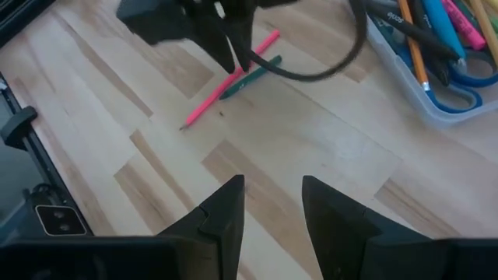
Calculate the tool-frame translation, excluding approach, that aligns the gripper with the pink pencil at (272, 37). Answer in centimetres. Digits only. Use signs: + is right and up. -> 1.7, 6.6
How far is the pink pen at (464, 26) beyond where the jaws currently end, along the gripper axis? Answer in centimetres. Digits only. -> 16.1
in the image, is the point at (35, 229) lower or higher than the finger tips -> lower
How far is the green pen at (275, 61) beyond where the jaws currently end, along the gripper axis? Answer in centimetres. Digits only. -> 22.0
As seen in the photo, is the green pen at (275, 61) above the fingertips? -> yep
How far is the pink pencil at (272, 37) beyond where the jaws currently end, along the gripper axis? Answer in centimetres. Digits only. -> 24.5
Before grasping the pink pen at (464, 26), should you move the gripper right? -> yep
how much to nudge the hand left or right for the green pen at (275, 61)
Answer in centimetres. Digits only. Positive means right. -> 2.0
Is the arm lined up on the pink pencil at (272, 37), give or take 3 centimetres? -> nope
